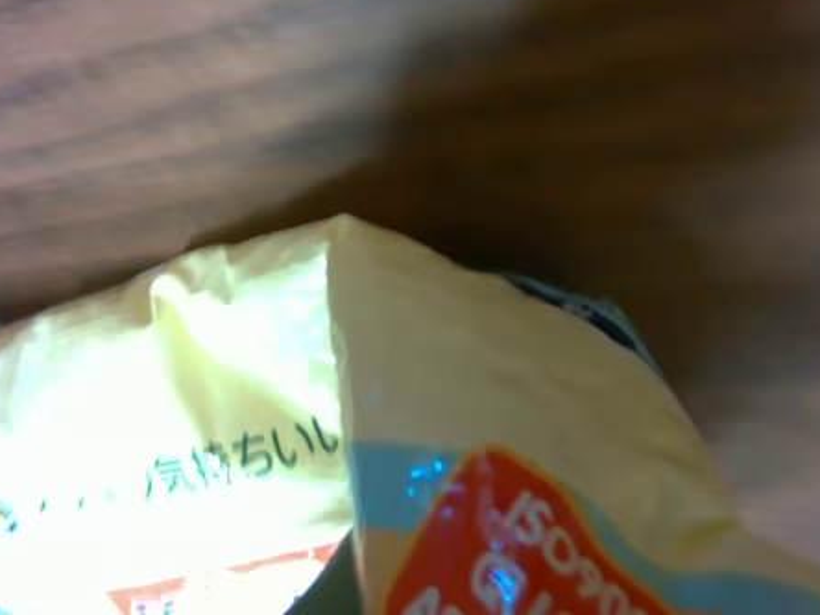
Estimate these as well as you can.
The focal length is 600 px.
Work out how much the end effector should move sideways and vertically to point at the bag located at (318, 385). 20mm left, 19mm up
